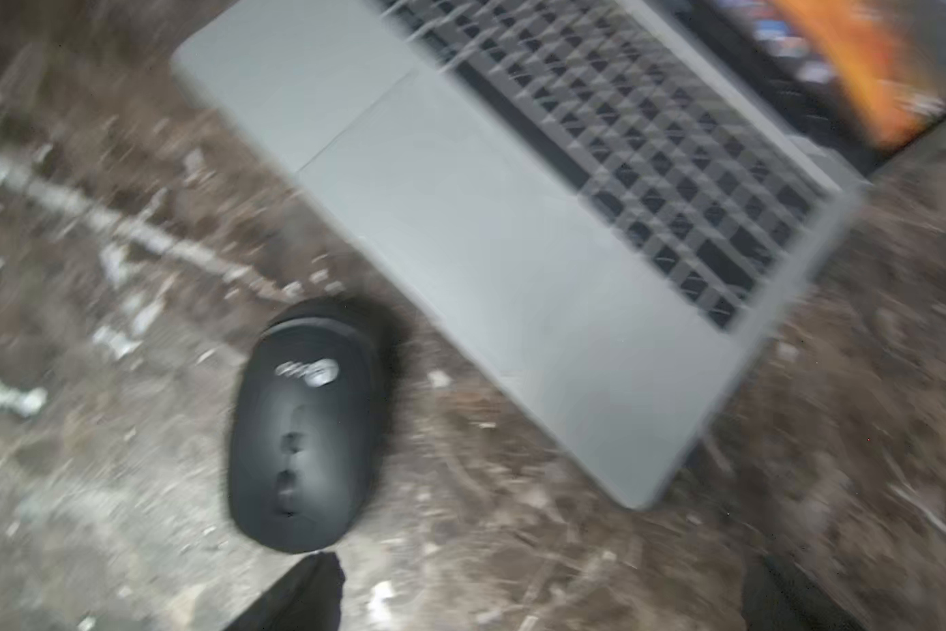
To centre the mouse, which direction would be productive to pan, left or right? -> left
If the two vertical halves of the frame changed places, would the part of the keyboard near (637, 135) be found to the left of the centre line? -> yes
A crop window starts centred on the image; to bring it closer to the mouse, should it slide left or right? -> left
